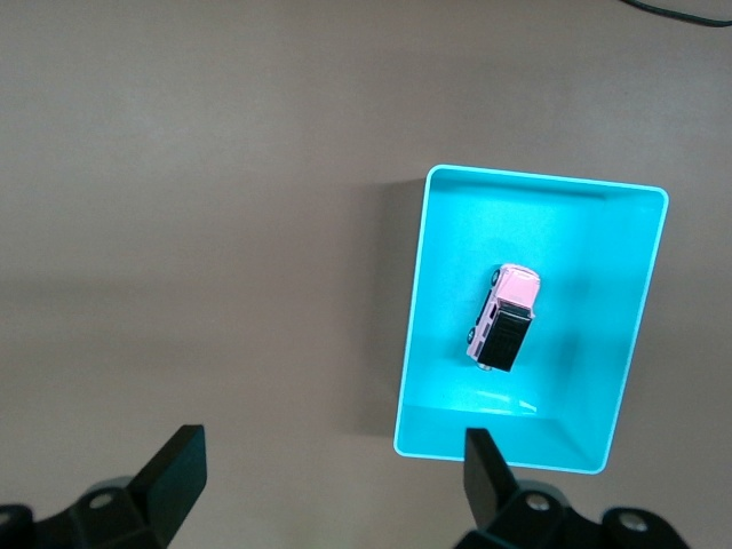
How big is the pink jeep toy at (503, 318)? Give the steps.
Physical size ≈ 12.8 cm
Edges: (483, 367), (524, 268)
Apparent size = sqrt((524 - 483)^2 + (367 - 268)^2) = 107 px
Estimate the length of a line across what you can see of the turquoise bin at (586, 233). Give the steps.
Physical size ≈ 25.2 cm
Edges: (411, 307), (637, 334)
Apparent size = sqrt((637 - 411)^2 + (334 - 307)^2) = 228 px
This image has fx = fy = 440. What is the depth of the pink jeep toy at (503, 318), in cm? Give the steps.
Depth = focal length * physical size / apparent size = 440 * 12.8 / 107 = 52.6 cm
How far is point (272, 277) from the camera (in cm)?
56.0
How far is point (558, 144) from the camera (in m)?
0.522
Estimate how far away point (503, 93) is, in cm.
51.2
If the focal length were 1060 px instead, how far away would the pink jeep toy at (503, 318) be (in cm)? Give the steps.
Depth = focal length * physical size / apparent size = 1060 * 12.8 / 107 = 126.8 cm
